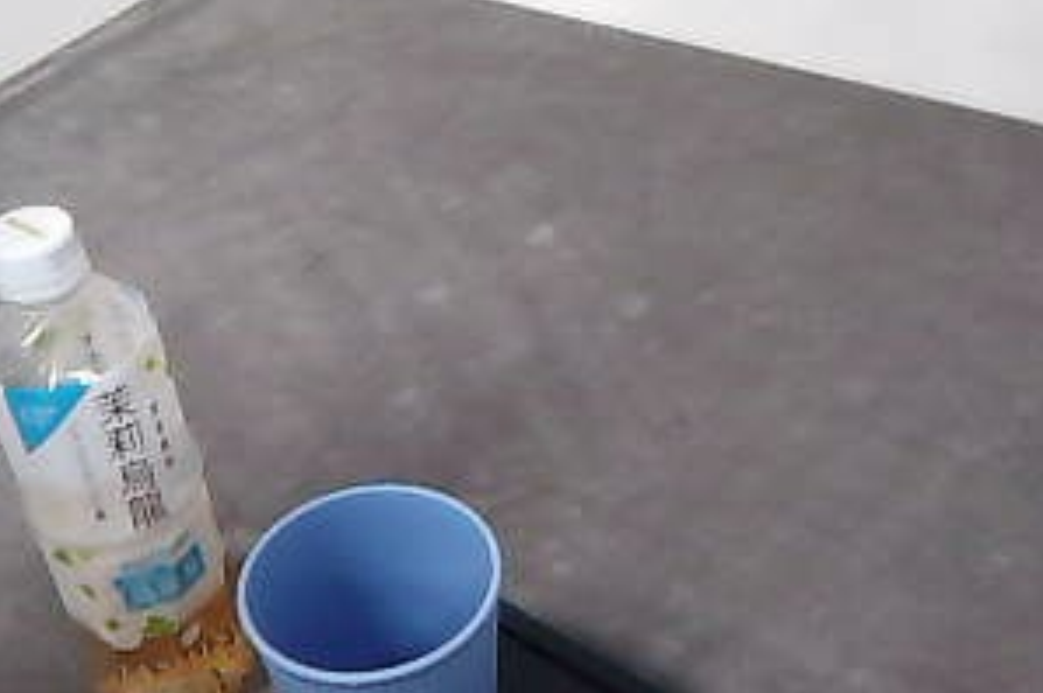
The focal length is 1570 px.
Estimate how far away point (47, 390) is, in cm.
49.1
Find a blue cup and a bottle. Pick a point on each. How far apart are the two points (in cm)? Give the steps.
Blue cup: at (372, 589), depth ≈ 53.2 cm
Bottle: at (68, 362), depth ≈ 49.2 cm
Difference in the image plane ≈ 12.2 cm
Depth difference = 53.2 − 49.2 = 4.0 cm
Distance = √(difference in the image plane² + depth difference²) = √(12.2² + 4.0²) = 12.8 cm
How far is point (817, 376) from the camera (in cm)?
68.3
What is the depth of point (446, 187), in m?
0.847
